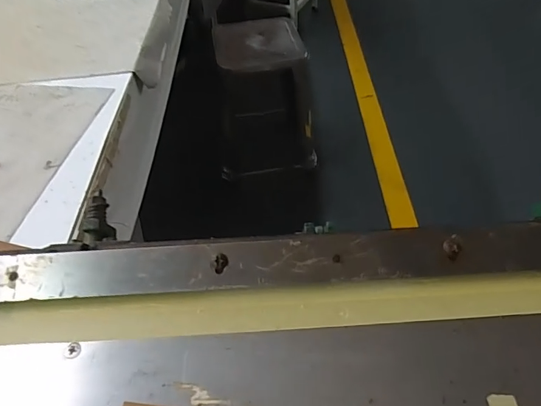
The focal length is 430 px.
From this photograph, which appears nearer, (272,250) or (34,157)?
(272,250)

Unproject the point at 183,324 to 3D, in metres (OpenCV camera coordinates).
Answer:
(-0.066, 0.093, 0.332)

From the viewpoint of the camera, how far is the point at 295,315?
1.091ft

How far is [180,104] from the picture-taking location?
2056 millimetres

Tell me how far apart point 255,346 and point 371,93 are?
6.359 feet

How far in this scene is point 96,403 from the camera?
0.952 ft

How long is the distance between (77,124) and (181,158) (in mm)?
1388

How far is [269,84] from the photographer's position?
1759 millimetres

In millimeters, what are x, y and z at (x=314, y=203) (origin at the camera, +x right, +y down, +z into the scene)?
(175, 4, 1729)

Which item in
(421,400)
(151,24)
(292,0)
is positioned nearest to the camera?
(421,400)

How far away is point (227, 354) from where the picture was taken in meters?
0.316

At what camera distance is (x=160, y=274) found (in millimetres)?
345

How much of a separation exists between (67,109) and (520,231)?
2.264 feet

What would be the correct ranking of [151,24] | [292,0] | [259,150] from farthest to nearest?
1. [292,0]
2. [259,150]
3. [151,24]

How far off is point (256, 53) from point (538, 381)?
1235mm

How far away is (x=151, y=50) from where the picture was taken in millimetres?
886

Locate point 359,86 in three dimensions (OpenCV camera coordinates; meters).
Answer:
(0.441, -0.577, 2.150)

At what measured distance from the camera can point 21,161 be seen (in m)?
0.645

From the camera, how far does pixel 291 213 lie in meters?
1.789

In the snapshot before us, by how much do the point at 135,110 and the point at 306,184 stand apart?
1052 mm

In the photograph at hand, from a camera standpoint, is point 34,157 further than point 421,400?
Yes

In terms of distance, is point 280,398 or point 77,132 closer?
point 280,398

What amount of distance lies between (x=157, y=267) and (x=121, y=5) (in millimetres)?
880
